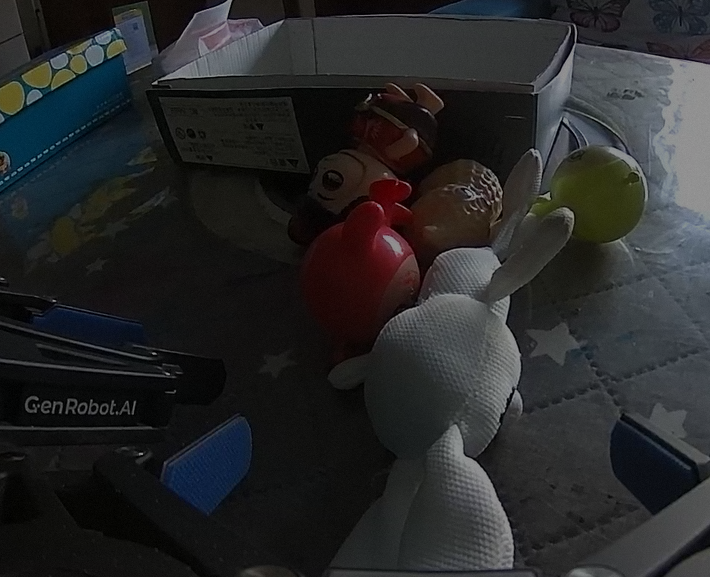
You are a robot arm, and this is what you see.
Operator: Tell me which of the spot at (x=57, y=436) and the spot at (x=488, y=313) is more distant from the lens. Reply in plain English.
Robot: The spot at (x=488, y=313), I'd say.
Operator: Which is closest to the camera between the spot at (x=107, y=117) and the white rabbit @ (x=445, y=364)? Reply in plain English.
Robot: The white rabbit @ (x=445, y=364) is closer.
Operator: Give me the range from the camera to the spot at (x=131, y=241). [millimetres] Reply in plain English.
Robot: 355 millimetres from the camera.
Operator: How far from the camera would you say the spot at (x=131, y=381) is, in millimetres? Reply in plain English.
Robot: That's 151 millimetres.
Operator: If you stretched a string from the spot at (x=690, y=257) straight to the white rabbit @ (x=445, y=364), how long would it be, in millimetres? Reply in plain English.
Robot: Straight line: 181 millimetres.
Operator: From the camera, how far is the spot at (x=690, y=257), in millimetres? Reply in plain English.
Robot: Maybe 268 millimetres.
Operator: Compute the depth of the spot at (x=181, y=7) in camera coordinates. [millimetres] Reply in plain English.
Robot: 2694 millimetres.
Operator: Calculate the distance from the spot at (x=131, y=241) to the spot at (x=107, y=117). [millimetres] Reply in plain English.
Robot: Just about 331 millimetres.
